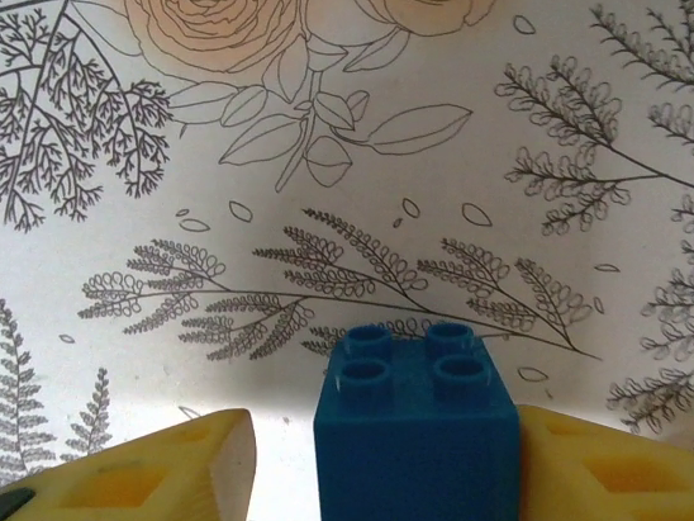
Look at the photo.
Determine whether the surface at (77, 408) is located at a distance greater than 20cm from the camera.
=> No
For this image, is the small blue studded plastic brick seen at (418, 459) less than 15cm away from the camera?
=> Yes
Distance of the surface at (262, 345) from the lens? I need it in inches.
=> ~4.3in
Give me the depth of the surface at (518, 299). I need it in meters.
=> ~0.102m
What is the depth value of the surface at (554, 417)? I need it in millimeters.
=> ~83mm
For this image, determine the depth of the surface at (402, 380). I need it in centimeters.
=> ~8.9cm
